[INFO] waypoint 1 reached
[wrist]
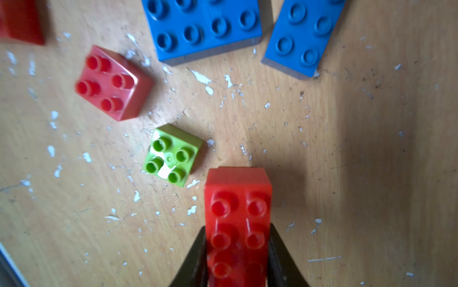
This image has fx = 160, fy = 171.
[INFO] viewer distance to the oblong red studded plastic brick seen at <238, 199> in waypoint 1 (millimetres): 72
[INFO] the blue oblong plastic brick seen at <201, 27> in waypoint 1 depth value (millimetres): 91
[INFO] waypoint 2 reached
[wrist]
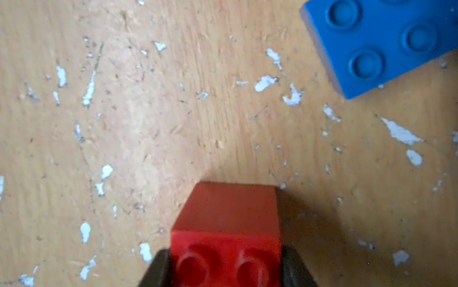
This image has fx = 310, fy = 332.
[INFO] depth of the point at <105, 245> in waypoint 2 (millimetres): 145
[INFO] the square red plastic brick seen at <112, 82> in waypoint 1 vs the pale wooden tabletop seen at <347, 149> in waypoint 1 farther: pale wooden tabletop
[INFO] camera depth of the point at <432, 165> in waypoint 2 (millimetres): 116
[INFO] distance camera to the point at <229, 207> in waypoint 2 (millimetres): 107
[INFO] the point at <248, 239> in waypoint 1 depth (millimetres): 73
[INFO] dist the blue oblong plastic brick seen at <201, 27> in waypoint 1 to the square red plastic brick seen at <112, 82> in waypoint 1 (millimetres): 62
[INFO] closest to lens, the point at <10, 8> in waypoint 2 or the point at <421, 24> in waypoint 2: point at <421, 24> in waypoint 2
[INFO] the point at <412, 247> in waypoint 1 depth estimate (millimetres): 148
